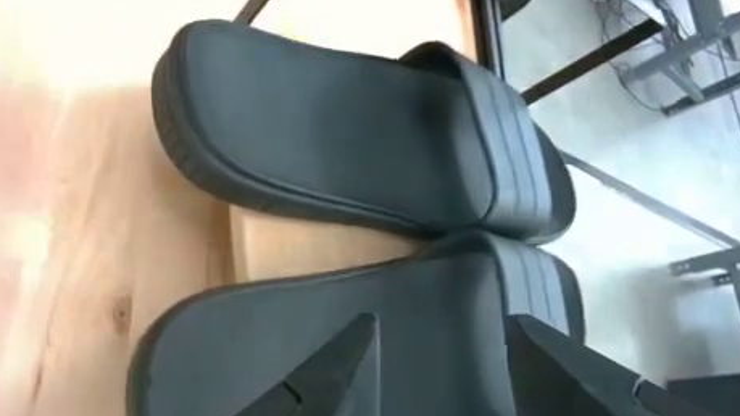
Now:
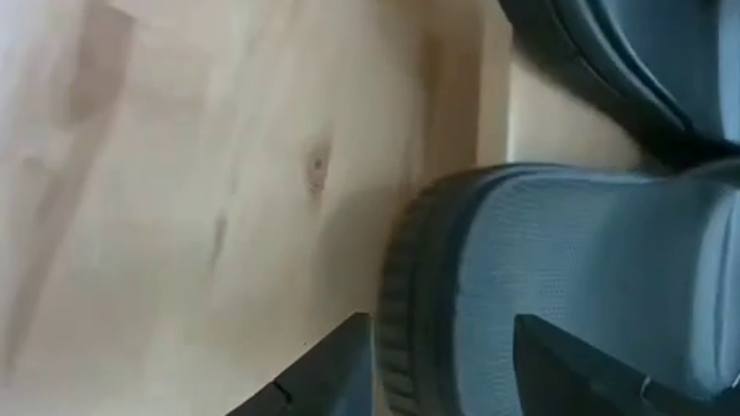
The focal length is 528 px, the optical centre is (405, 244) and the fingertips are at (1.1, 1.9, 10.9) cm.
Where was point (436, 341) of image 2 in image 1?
out of view
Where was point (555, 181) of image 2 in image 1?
[244, 295]
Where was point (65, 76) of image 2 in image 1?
out of view
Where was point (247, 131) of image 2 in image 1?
[56, 302]
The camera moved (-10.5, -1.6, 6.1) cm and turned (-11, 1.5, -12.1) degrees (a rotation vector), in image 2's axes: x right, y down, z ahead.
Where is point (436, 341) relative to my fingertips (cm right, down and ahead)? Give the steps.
Match in image 1: out of view, so can't triangulate
Depth by eye: about 11.8 cm
Right of the camera = (x - centre x) * depth / focal length = (436 - 405) * 11.8 / 528 = 0.7 cm
Down from the camera = (y - centre y) * depth / focal length = (341 - 244) * 11.8 / 528 = 2.2 cm
Offset = (right, down, depth) - fingertips = (0.7, 2.2, 11.8) - (1.1, 1.9, 10.9) = (-0.4, 0.3, 0.9) cm
Between the fingers? maybe
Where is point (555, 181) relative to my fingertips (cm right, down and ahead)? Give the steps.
Match in image 1: (244, 295)
Lens distortion: small
Corrected for the turn = (244, 295) rotated by (11, -1.5, 12.1) degrees = (231, 157)
Parallax in x = 231 - 555 = -324 px
Pixels from centre = 231 - 405 = -174 px
Depth = (focal length * move right - pixels from centre * move ahead) / parallax = (528 * (-10.5) - (-174) * 6.1) / (-324) = (-5544 - (-1061.4)) / (-324) = -4482.6 / (-324) = 13.8 cm
Right of the camera = (x - centre x) * depth / focal length = (555 - 405) * 13.8 / 528 = 3.9 cm
Down from the camera = (y - centre y) * depth / focal length = (181 - 244) * 13.8 / 528 = -1.6 cm
Offset = (right, down, depth) - fingertips = (3.9, -1.6, 13.8) - (1.1, 1.9, 10.9) = (2.8, -3.5, 2.9) cm
Between the fingers? no
